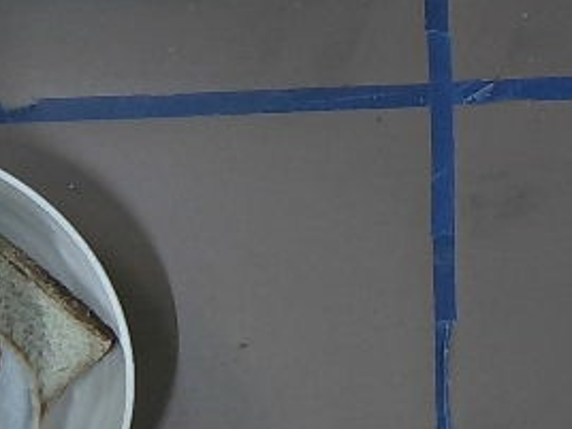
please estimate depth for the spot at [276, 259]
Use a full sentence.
The distance between the lens and the spot at [276, 259] is 0.45 m.
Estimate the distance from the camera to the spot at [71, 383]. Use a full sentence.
The camera sees the spot at [71, 383] at a depth of 0.45 m.
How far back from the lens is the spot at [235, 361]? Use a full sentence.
The photo places the spot at [235, 361] at a depth of 0.46 m.
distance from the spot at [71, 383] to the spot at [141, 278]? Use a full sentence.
The Euclidean distance from the spot at [71, 383] to the spot at [141, 278] measures 0.06 m.
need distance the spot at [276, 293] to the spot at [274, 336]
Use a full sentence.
The distance separating the spot at [276, 293] and the spot at [274, 336] is roughly 0.02 m.
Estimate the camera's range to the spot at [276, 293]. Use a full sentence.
The range from the camera to the spot at [276, 293] is 0.45 m.
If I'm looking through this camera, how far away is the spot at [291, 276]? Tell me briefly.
The depth of the spot at [291, 276] is 0.45 m.
